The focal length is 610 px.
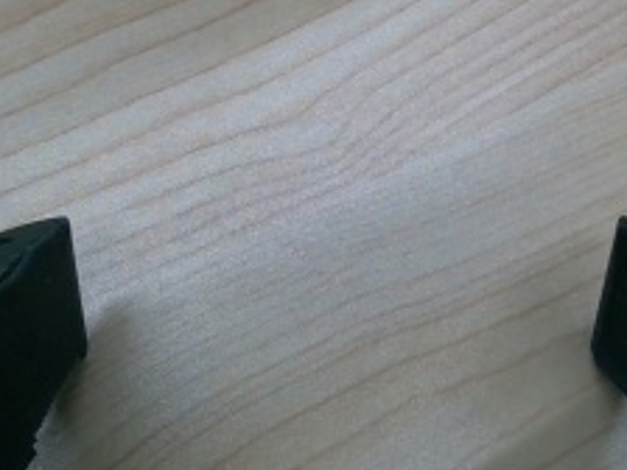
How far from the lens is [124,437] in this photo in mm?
94

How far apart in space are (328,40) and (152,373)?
0.260ft

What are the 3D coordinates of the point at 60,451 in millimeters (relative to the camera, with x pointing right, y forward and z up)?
(-40, 93, -34)

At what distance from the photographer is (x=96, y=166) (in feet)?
0.385

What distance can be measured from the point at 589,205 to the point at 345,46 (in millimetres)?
60

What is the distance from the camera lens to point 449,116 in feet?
0.410

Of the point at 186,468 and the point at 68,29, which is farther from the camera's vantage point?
the point at 68,29

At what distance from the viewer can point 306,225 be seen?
4.44 inches

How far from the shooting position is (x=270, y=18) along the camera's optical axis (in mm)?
136

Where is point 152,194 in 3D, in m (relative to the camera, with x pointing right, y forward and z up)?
(-0.030, 0.115, 0.008)

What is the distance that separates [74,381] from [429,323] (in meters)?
0.061

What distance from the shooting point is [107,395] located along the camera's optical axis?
97mm

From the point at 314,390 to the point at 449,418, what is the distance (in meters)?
0.022

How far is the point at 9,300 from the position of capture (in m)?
0.072

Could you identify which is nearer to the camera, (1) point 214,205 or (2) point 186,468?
(2) point 186,468

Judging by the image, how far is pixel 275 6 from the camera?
13.7cm

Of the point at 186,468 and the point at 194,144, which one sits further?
the point at 194,144

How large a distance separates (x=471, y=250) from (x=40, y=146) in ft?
0.279

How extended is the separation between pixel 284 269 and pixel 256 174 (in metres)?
0.021

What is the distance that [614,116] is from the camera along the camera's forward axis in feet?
0.416

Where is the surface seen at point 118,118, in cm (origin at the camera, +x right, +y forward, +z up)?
(-3.9, 12.2, 2.3)
